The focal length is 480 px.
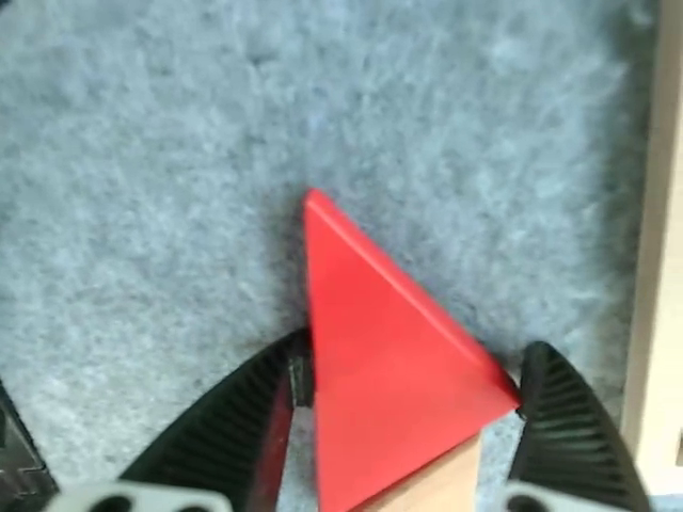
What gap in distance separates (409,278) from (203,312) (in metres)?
0.049

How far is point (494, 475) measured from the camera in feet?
0.436

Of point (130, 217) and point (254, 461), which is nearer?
point (254, 461)

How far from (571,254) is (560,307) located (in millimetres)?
13

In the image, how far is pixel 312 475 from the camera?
0.136 m

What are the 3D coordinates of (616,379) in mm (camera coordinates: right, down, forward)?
(64, 30, 118)

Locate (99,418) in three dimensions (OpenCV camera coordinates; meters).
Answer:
(-0.068, 0.043, 0.129)

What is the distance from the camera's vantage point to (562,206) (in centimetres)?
9.8

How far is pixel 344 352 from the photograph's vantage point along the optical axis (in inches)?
4.19

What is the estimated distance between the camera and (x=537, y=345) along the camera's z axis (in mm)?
110

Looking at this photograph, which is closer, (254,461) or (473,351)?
(254,461)

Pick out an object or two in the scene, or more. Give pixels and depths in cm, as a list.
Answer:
- red triangle (384, 341): 10.4 cm

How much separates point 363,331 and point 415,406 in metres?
0.024

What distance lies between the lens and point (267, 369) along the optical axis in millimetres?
103

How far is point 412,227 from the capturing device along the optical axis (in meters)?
0.102

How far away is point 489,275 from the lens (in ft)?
0.348

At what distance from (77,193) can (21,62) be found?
1.04 inches
